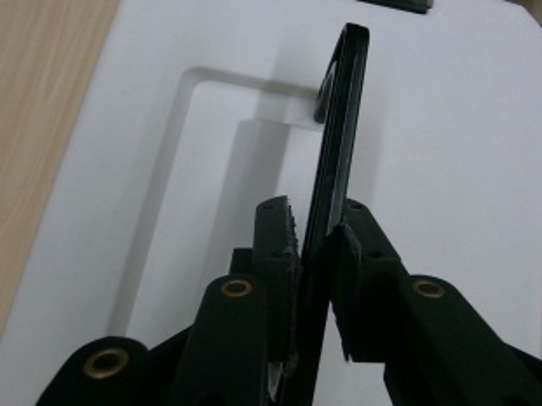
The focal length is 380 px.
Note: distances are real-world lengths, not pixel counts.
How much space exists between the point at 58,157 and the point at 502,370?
309 millimetres

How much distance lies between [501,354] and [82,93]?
1.060ft

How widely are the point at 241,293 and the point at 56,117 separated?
0.941 feet

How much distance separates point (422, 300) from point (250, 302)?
0.031 m

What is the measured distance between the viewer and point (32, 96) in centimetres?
29.7

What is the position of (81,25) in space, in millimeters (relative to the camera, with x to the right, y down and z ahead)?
(-157, -147, 313)

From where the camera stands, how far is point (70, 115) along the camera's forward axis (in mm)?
294

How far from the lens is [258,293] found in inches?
2.77

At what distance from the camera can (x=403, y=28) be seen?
0.578 ft

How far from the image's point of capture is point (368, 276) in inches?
2.99

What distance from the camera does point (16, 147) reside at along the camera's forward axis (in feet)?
0.943

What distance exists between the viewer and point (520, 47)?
6.85 inches

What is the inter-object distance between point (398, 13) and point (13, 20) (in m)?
0.311

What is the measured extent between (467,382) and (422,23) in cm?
17.3

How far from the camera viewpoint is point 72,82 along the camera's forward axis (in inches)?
11.82

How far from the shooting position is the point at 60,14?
315mm

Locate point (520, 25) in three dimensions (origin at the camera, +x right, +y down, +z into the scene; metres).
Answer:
(0.118, -0.084, 0.177)

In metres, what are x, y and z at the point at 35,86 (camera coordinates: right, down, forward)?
(-0.186, -0.092, 0.299)
